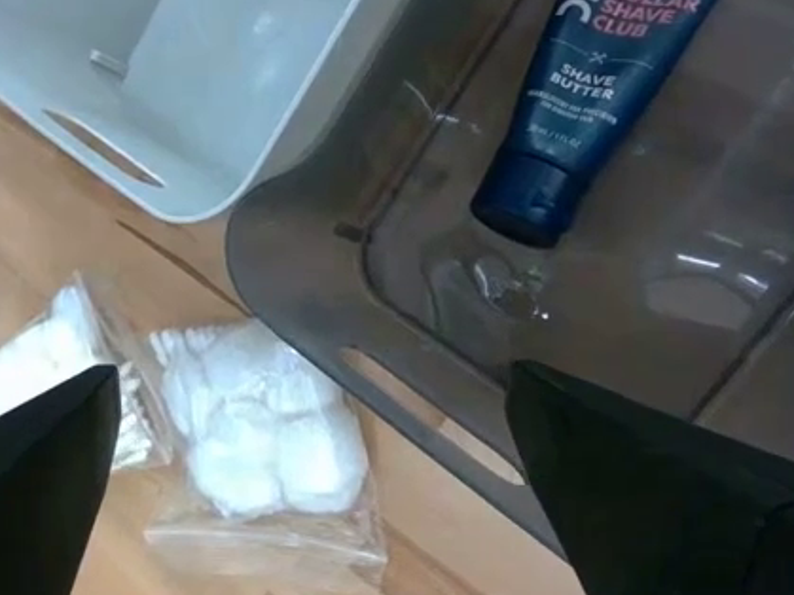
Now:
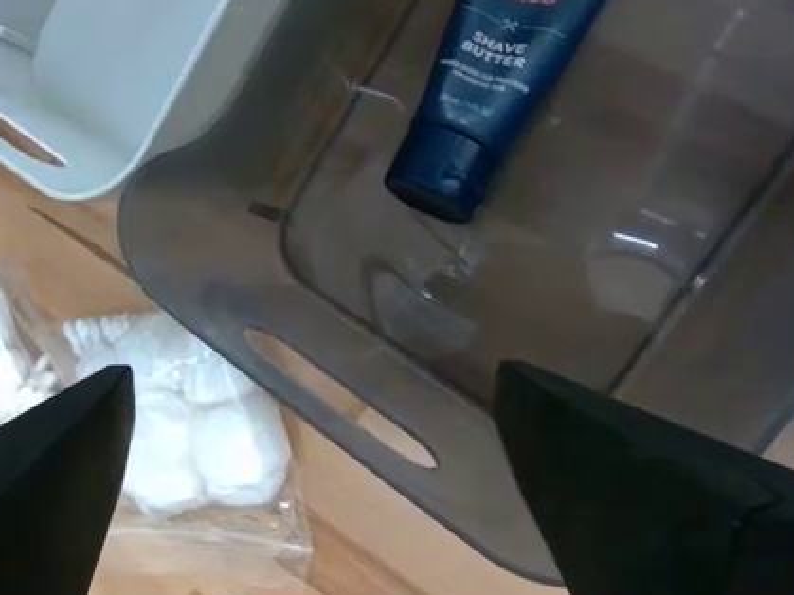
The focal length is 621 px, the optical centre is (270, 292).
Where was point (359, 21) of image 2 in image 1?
[444, 51]
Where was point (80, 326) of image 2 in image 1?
[166, 337]
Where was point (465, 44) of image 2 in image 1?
[553, 76]
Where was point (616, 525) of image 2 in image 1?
on the gripper
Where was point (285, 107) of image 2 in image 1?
[373, 133]
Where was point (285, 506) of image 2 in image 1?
[360, 516]
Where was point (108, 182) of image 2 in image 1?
[216, 207]
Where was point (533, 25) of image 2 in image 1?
[621, 57]
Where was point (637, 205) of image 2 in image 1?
[724, 233]
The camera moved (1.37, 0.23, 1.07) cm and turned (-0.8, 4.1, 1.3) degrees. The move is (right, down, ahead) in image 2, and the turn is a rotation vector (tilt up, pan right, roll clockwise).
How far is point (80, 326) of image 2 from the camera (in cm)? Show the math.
Same point in image 1: (166, 337)
Lens distortion: small
Corrected for the turn = (166, 337) rotated by (0.8, -4.1, -1.3) degrees = (121, 332)
Disparity in x = 121 − 80 = 41 px
Pixels from centre = 121 − 270 = -149 px
Depth = (focal length × move right − pixels from centre × move ahead) ÷ disparity = (621 × 1.37 − (-149) × 1.07) ÷ 41 = (850.77 − (-159.43)) ÷ 41 = 1010.2 ÷ 41 = 24.6 cm
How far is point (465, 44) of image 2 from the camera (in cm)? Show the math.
Same point in image 1: (553, 76)
Lens distortion: small
Corrected for the turn = (553, 76) rotated by (0.8, -4.1, -1.3) degrees = (497, 67)
Disparity in x = 497 − 465 = 32 px
Pixels from centre = 497 − 270 = 227 px
Depth = (focal length × move right − pixels from centre × move ahead) ÷ disparity = (621 × 1.37 − 227 × 1.07) ÷ 32 = (850.77 − 242.89) ÷ 32 = 607.88 ÷ 32 = 19.0 cm
